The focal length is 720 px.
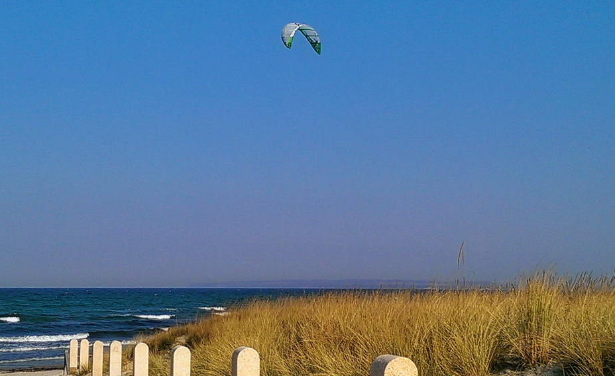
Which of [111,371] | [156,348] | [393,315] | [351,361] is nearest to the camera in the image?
[351,361]

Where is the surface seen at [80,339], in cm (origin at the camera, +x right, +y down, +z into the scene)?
(-668, 448, 2057)

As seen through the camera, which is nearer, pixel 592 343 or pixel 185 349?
pixel 592 343

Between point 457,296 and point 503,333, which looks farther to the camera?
point 457,296

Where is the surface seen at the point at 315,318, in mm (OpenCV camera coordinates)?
(113, 2131, 11793)

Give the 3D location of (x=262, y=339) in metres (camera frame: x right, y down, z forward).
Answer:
(-0.75, 2.49, 11.82)

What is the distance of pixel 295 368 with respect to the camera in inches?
373

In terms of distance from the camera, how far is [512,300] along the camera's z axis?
9271 mm

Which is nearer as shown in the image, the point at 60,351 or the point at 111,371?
the point at 111,371

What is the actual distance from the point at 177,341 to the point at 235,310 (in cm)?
181

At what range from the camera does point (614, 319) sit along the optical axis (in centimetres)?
779

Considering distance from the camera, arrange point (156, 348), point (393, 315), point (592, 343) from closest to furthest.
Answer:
point (592, 343)
point (393, 315)
point (156, 348)

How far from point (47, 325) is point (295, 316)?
125 ft

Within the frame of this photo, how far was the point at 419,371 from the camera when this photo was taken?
23.9 ft

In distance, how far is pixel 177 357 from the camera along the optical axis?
1021 cm

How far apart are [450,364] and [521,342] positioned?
101 cm

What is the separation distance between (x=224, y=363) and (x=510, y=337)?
487 cm

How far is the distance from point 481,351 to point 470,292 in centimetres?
377

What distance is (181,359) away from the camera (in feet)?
33.7

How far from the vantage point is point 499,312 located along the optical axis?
8846 millimetres

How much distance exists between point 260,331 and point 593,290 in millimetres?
5273

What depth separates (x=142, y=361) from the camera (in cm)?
1227

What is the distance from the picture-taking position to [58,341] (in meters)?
36.9
